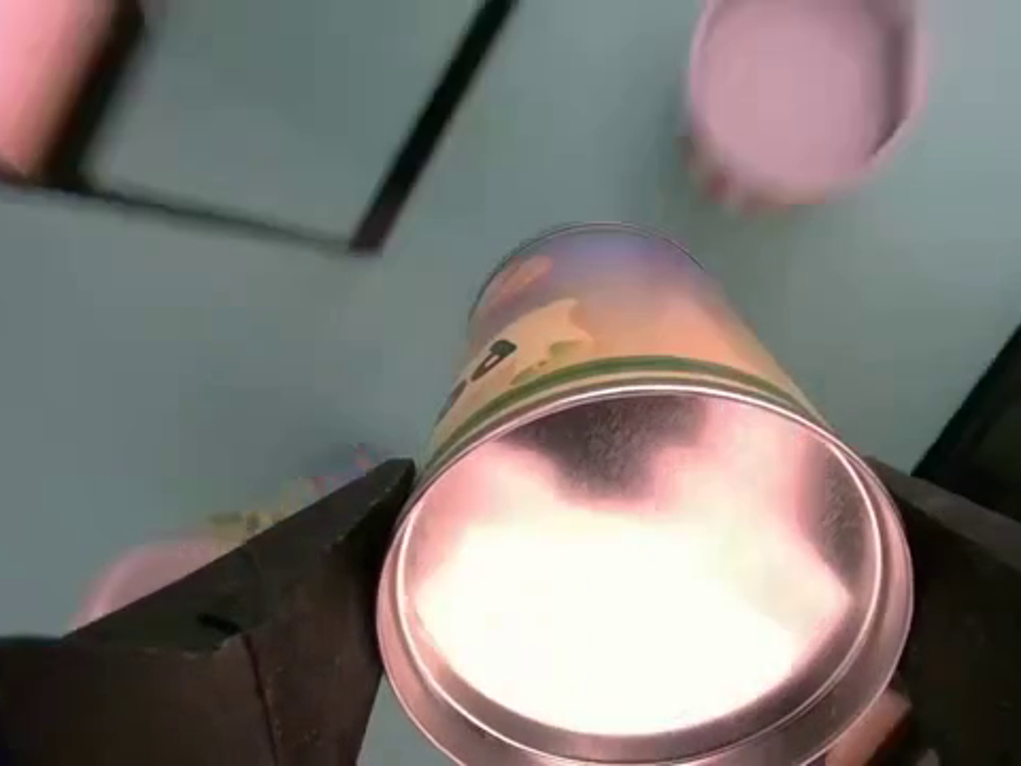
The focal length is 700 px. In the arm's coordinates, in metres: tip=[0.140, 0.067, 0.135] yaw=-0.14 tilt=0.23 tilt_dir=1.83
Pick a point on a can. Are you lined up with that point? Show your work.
Can: at (641, 541)
Going straight down, the gripper lands at: (649, 497)
Offset right in the picture: about -0.002 m
Offset up in the picture: about 0.004 m
Picture right, in the arm's axes = (cos(yaw), sin(yaw)) = (cos(-0.14), sin(-0.14)) = (0.990, -0.140)
Picture up, in the arm's axes = (-sin(yaw), cos(yaw)) = (0.140, 0.990)
Move = offset right * picture right + offset up * picture up = -0.002 * (0.990, -0.140) + 0.004 * (0.140, 0.990) = (-0.001, 0.004) m
New position = tip + move = (0.140, 0.067) + (-0.001, 0.004) = (0.139, 0.071) m
Length of the move = sqrt((-0.001)^2 + 0.004^2) = 0.004 m
Lined up (within 0.02 m)? 0.004 < 0.02, so yes
